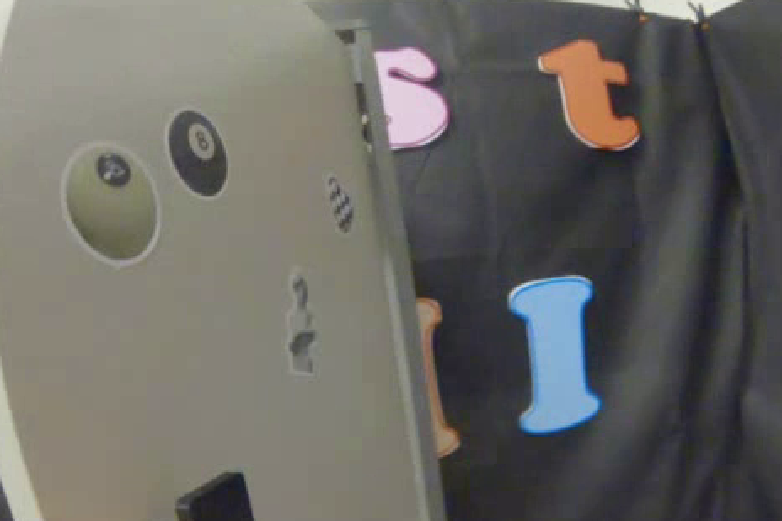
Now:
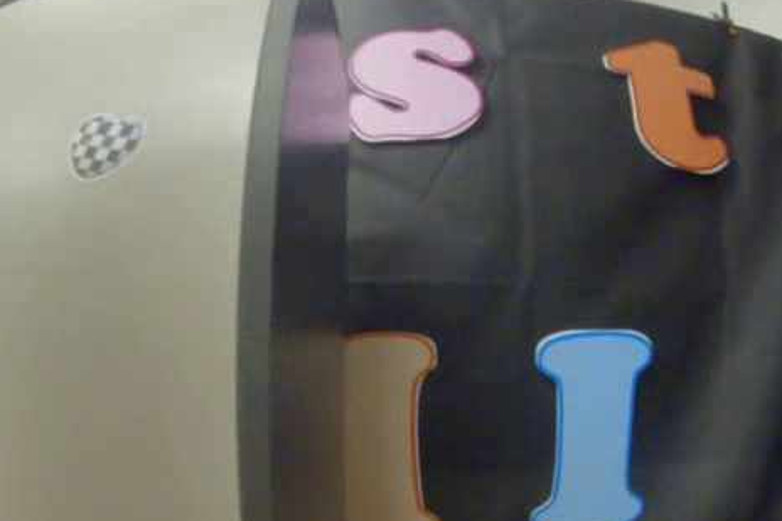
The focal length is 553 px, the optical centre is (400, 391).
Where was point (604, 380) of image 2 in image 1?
[559, 314]
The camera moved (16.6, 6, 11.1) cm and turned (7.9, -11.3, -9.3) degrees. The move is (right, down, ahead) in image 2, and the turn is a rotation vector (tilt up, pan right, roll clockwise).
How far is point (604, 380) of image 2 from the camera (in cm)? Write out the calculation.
In image 1: (559, 314)
Lens distortion: too large to triangulate
Estimated depth ~ 70.1 cm
